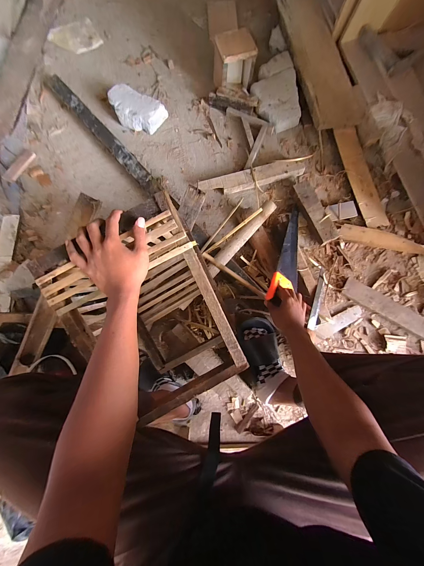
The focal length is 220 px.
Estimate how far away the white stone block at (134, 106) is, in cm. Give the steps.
Edges: (107, 91), (166, 120)
Actual size ≈ 25.6 cm
Apparent size = √((166 - 107)² + (120 - 91)²) = 66 px
Depth = focal length × actual size / apparent size = 220 × 25.6 / 66 = 85.3 cm
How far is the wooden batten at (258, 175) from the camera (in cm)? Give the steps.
Edges: (201, 190), (305, 163)
Actual size ≈ 40.0 cm
Apparent size = √((305 - 201)² + (190 - 163)²) = 107 px
Depth = focal length × actual size / apparent size = 220 × 40.0 / 107 = 82.2 cm
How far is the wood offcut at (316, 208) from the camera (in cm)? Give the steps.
Edges: (297, 182), (331, 241)
Actual size ≈ 23.9 cm
Apparent size = √((331 - 297)² + (241 - 182)²) = 68 px
Depth = focal length × actual size / apparent size = 220 × 23.9 / 68 = 77.3 cm
